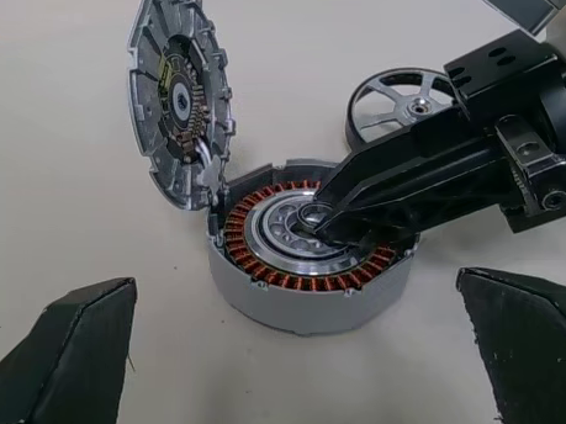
<question>How far into the scene is point (307, 314), counting from the camera?
A. 42 mm
B. 168 mm
C. 84 mm</question>
<answer>B</answer>
<question>Q: distance between point (530, 118) and point (307, 314)?
A. 46 mm
B. 93 mm
C. 187 mm</question>
<answer>B</answer>
<question>How far is point (270, 176) from point (513, 329)?
A. 83 mm
B. 137 mm</question>
<answer>B</answer>
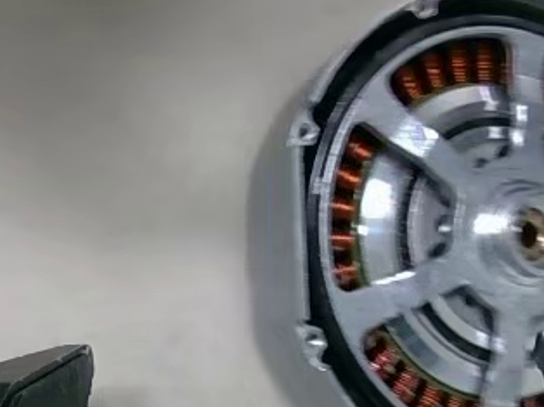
<question>How far into the scene is point (45, 369), counting from the camera?
A. 34 mm
B. 130 mm
C. 53 mm
D. 83 mm</question>
<answer>D</answer>
<question>Q: distance between point (513, 54) and point (458, 248)?
A. 42 mm
B. 66 mm
C. 27 mm</question>
<answer>A</answer>
<question>How far is point (30, 394) from point (491, 165)?
A. 158 mm
B. 96 mm
C. 261 mm
D. 431 mm</question>
<answer>B</answer>
